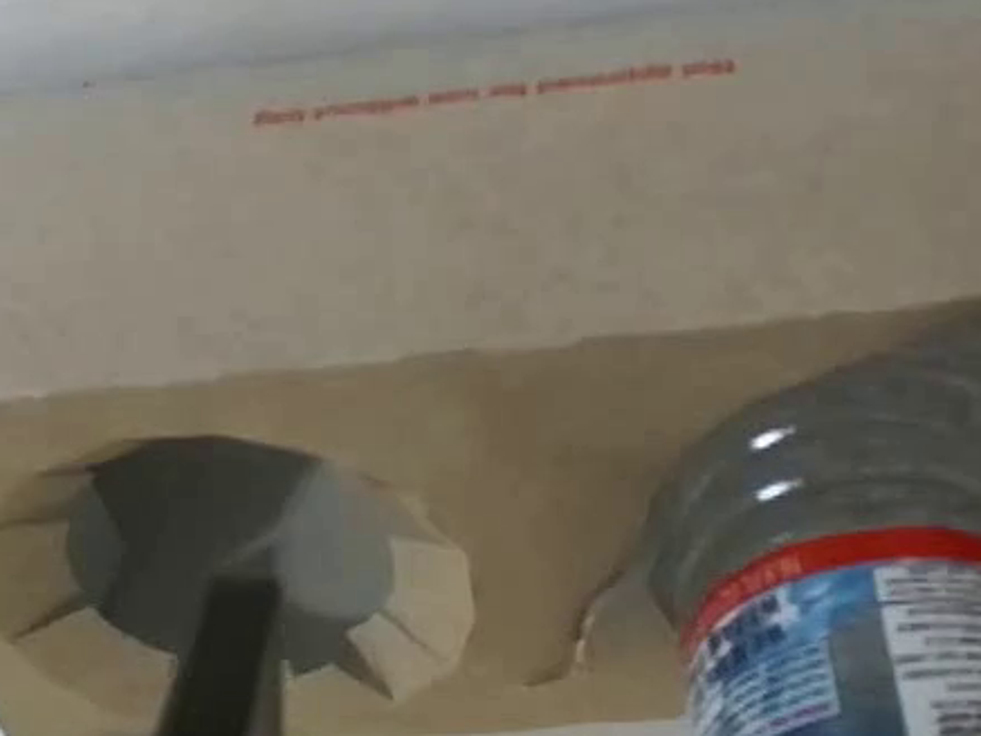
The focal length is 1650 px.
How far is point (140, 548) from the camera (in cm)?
29.0
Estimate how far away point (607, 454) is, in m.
0.249
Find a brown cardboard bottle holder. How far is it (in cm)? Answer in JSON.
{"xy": [447, 268], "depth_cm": 24.5}
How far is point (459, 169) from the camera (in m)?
0.259
